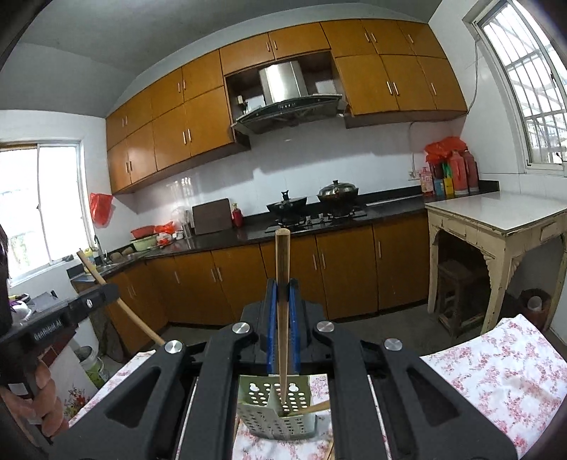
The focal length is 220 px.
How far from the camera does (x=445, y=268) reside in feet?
3.35

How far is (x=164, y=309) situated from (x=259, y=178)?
1553mm

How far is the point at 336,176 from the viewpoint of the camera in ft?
6.01

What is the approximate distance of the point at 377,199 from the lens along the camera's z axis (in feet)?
5.88

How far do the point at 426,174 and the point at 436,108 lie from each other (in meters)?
0.61

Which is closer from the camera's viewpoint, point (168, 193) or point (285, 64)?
point (285, 64)

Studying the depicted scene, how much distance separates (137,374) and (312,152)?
1.95 meters

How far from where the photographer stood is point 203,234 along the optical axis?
205.8cm

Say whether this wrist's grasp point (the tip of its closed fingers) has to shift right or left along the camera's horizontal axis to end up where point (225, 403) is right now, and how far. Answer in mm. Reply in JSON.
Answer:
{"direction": "left", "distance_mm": 16}

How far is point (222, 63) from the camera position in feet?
4.66

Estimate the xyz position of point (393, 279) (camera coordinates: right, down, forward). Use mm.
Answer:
(773, 347, 1371)

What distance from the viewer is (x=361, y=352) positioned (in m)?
0.06

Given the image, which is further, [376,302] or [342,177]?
[342,177]

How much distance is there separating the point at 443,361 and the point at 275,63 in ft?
6.63

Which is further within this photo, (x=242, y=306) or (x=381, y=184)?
(x=381, y=184)

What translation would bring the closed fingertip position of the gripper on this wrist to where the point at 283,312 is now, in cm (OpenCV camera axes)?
(-0.1, 1.0, -1.1)

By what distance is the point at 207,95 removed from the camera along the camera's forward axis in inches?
59.03

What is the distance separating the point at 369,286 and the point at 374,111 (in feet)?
4.13

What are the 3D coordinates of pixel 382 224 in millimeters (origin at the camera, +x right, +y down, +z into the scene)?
(633, -37, 1302)

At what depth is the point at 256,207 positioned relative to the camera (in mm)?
2009

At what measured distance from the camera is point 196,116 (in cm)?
155.5

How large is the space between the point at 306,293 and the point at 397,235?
74.2 cm

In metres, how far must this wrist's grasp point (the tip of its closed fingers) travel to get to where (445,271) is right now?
1.29

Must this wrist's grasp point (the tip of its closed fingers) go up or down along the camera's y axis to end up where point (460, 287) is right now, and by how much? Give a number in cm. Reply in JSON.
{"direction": "down", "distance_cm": 26.9}

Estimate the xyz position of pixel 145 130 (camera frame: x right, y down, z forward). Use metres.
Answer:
(-1.340, -0.972, 1.663)

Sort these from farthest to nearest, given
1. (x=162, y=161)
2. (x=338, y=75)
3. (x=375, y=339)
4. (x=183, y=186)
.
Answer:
(x=183, y=186) → (x=162, y=161) → (x=338, y=75) → (x=375, y=339)

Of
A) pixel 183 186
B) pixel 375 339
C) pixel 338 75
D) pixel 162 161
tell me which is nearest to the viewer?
pixel 375 339
